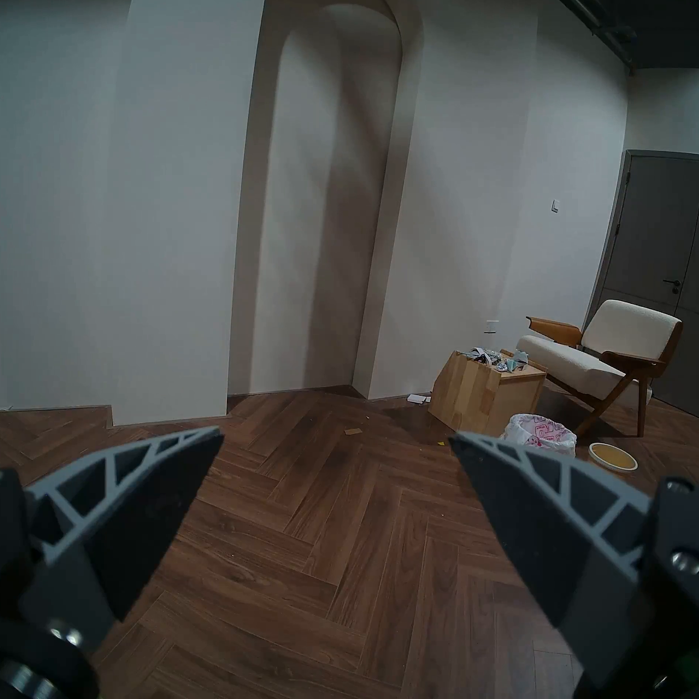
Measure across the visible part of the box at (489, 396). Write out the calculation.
Physical size: about 52.8 cm
Endpoints: (433, 387), (536, 404)
Size in the image = sqrt((536 - 433)^2 + (404 - 387)^2) = 104 px
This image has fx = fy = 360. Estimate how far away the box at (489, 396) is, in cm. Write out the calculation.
Distance from the camera = focal length * physical size / size in the image = 360 * 52.8 / 104 = 182.8 cm
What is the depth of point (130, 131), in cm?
116.2
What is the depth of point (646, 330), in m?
1.88
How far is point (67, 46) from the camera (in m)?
1.07
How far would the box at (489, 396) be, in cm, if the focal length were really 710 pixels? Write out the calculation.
Distance from the camera = focal length * physical size / size in the image = 710 * 52.8 / 104 = 360.5 cm
